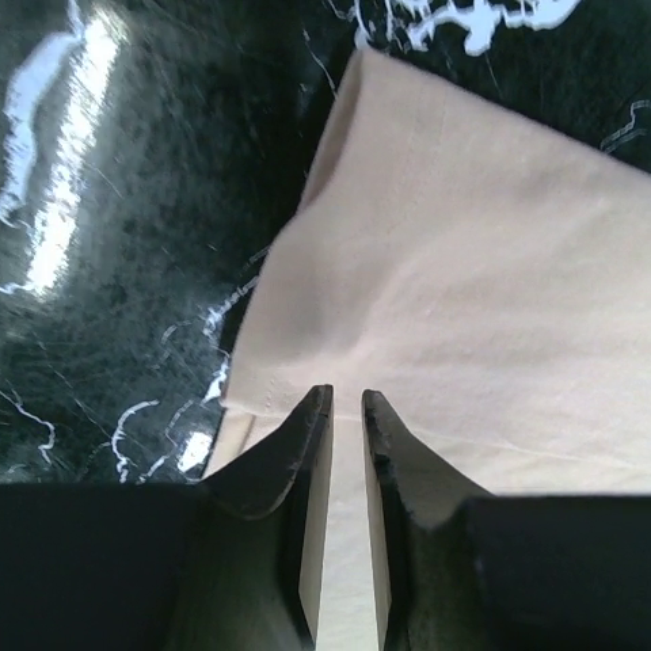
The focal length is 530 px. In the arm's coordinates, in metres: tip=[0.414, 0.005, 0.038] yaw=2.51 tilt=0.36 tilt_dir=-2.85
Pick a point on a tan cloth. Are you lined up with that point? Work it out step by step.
Tan cloth: pixel (566, 322)
Spot straight below the gripper: (331, 350)
Error right in the picture ≈ 0.082 m
Error up in the picture ≈ 0.001 m
Picture right, in the arm's axes = (cos(yaw), sin(yaw)) = (cos(2.51), sin(2.51)) = (-0.807, 0.590)
Picture up, in the arm's axes = (-sin(yaw), cos(yaw)) = (-0.590, -0.807)
Move = error right × picture right + error up × picture up = 0.082 × (-0.807, 0.590) + 0.001 × (-0.590, -0.807) = (-0.067, 0.048) m
New position = tip + move = (0.414, 0.005) + (-0.067, 0.048) = (0.347, 0.053) m
Length of the move = √((-0.067)² + 0.048²) = 0.082 m
Lined up (within 0.02 m)? 0.082 ≥ 0.02, so no
